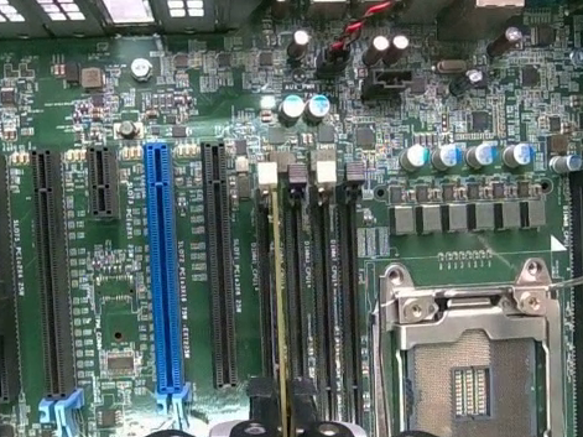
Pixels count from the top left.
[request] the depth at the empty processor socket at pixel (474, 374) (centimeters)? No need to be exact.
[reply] 19 cm
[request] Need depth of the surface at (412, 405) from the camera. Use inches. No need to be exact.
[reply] 7 in
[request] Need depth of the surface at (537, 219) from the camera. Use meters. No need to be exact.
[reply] 0.19 m
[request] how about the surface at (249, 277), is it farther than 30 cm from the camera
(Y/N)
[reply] N
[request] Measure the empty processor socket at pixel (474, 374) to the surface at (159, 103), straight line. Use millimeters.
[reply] 161 mm
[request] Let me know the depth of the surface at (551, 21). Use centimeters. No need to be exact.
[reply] 20 cm
